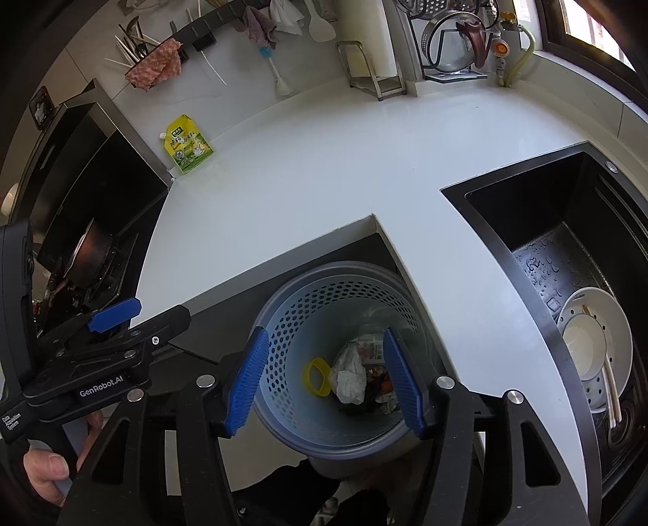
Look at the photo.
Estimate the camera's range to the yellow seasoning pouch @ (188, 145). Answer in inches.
24.5 inches
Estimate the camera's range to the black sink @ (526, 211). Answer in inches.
12.5 inches
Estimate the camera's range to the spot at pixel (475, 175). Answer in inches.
10.9 inches
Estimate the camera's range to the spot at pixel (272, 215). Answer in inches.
14.5 inches
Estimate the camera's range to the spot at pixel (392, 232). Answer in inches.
10.9 inches
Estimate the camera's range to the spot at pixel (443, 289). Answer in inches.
8.7 inches
